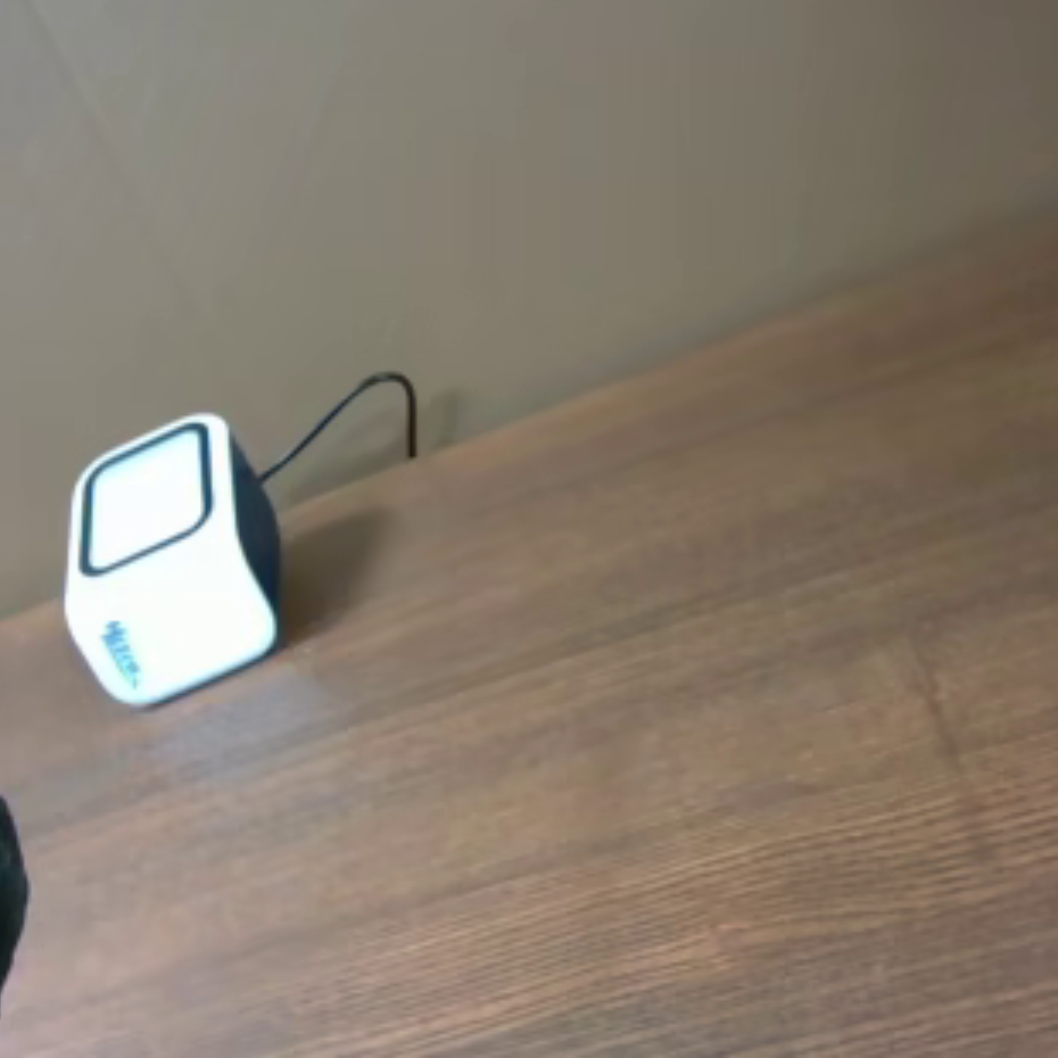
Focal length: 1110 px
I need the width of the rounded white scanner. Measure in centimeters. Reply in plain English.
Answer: Something like 10.2 cm.
